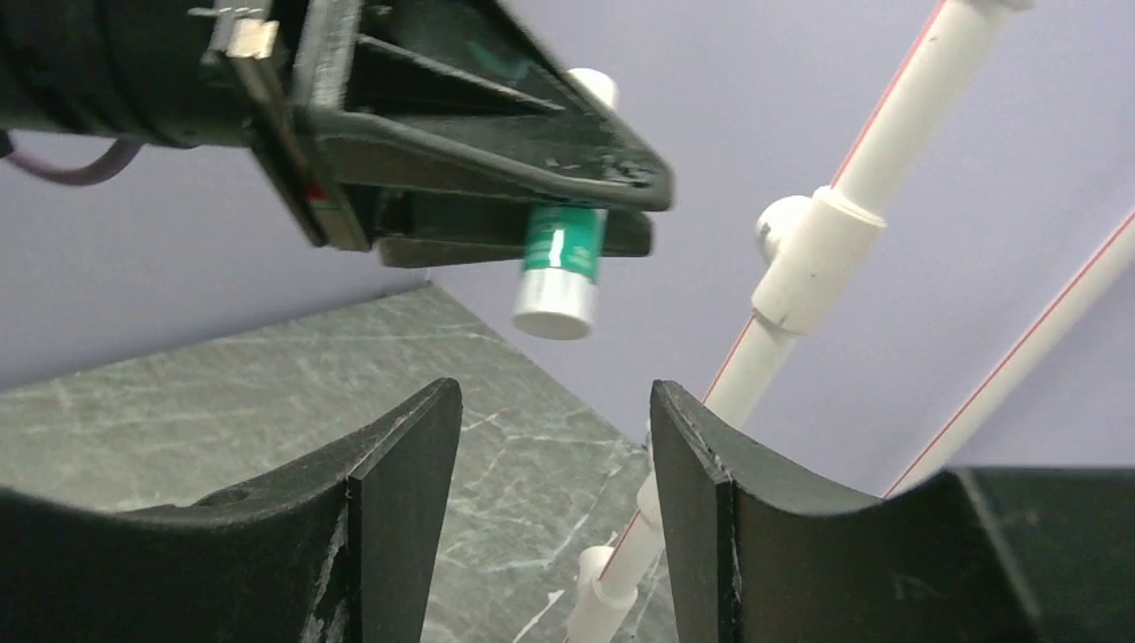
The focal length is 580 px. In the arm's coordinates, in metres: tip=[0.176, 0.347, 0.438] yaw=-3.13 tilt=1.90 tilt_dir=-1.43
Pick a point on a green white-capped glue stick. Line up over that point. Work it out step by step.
Green white-capped glue stick: pixel (560, 260)
Going straight down, the gripper lands at: (555, 391)
Error right in the image ≈ -0.010 m
Error up in the image ≈ 0.007 m
Image right, in the arm's axes = (cos(yaw), sin(yaw)) = (cos(-3.13), sin(-3.13)) = (-1.000, -0.012)
Image up, in the arm's axes = (-sin(yaw), cos(yaw)) = (0.012, -1.000)
Move = error right × image right + error up × image up = -0.010 × (-1.000, -0.012) + 0.007 × (0.012, -1.000) = (0.010, -0.007) m
Goal = tip + move = (0.176, 0.347) + (0.010, -0.007) = (0.186, 0.340) m
Length of the move = √(0.010² + (-0.007)²) = 0.012 m
Already lined up (within 0.02 m)? 0.012 < 0.02, so yes
